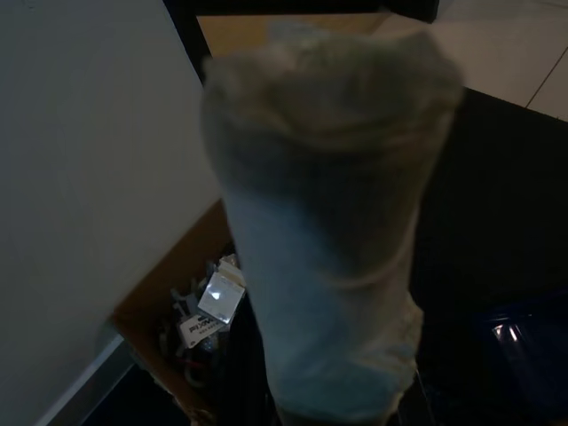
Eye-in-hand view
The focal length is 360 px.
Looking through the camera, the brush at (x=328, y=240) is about 3.8 in away.
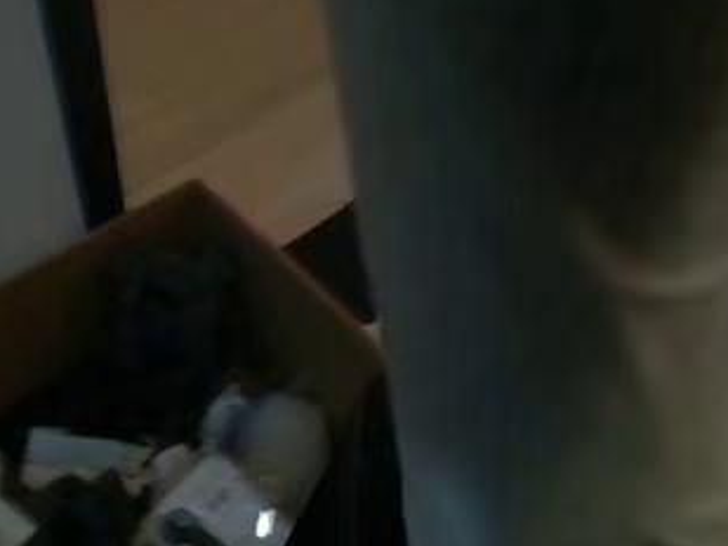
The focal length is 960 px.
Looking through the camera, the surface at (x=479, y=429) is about 4.5 in away.
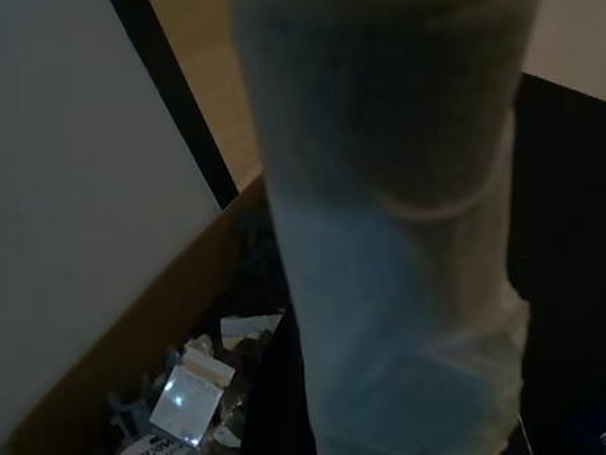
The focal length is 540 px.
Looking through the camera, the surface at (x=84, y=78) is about 21.7 in away.
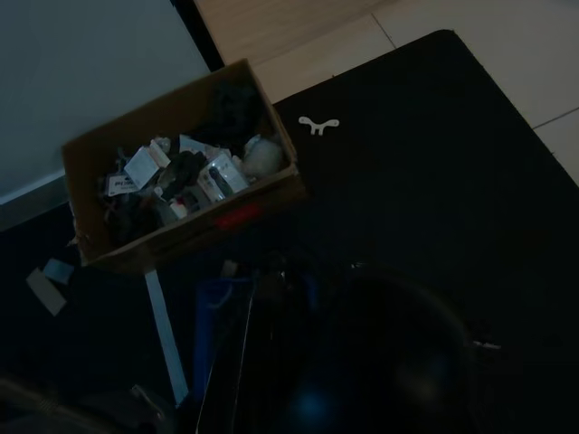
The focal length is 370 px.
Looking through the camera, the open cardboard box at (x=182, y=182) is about 32.7 in away.
